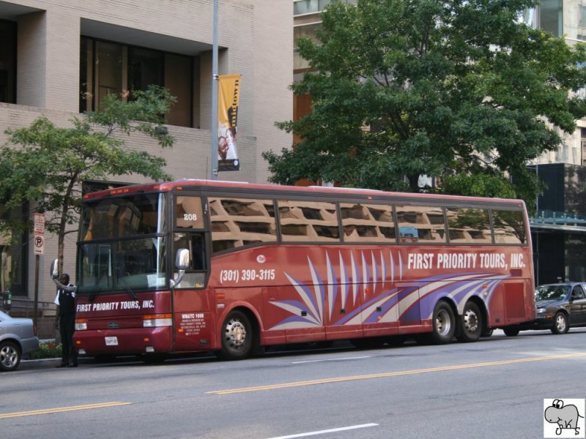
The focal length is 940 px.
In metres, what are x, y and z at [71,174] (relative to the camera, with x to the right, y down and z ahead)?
(-5.01, -1.02, 21.25)

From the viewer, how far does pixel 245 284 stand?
18.5 m

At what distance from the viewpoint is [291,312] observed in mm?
19422

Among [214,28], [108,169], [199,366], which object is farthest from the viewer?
[214,28]

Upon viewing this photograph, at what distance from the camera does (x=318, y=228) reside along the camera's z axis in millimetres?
20125

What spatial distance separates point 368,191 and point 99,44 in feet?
37.1

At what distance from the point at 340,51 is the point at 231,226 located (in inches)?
440

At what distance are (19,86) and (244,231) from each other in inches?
424

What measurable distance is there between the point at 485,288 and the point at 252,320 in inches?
299

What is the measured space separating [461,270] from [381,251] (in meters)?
2.90

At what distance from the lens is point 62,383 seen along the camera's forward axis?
569 inches

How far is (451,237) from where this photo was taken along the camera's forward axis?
23.2 metres

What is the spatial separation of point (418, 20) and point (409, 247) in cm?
808

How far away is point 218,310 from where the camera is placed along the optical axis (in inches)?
709

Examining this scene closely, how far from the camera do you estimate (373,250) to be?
21297mm

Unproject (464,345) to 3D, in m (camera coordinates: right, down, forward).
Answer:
(4.01, 2.96, 22.03)

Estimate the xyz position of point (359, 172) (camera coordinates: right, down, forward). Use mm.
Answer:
(1939, -1382, 27469)

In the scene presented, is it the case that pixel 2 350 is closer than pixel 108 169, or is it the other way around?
pixel 2 350

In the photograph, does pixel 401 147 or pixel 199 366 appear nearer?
pixel 199 366

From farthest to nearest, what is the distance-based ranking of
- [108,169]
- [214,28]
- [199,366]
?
[214,28], [108,169], [199,366]

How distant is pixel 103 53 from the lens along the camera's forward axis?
93.6 ft

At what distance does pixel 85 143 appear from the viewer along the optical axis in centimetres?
2036

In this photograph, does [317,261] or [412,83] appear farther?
[412,83]
